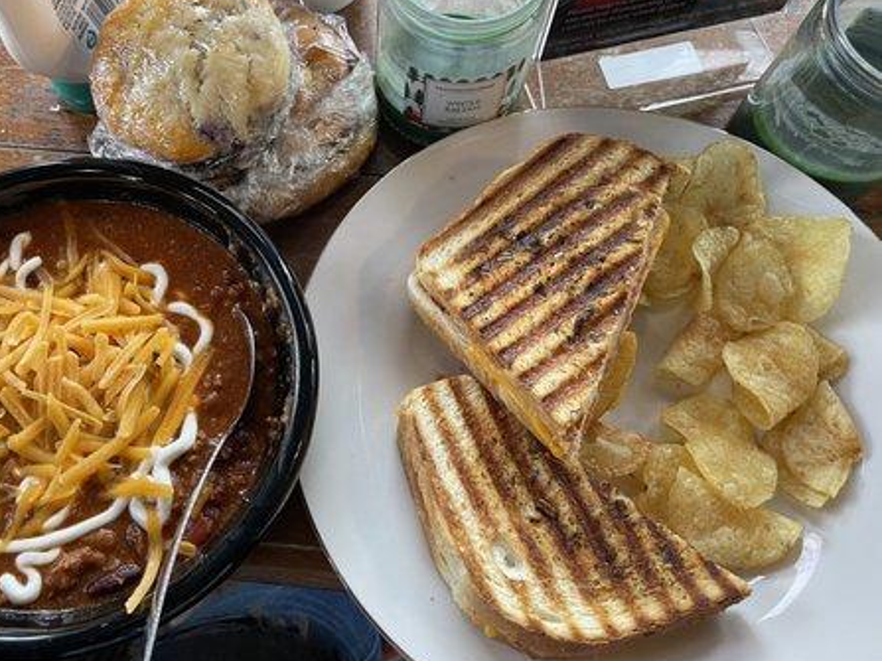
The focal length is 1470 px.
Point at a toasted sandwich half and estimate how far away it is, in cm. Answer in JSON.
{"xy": [541, 533], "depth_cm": 50.4}
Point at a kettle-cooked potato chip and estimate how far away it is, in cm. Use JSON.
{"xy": [727, 525], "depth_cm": 50.2}
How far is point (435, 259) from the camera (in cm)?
53.8
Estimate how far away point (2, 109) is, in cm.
60.4
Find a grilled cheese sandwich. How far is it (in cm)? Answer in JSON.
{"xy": [547, 277], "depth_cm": 53.1}
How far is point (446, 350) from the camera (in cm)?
54.9
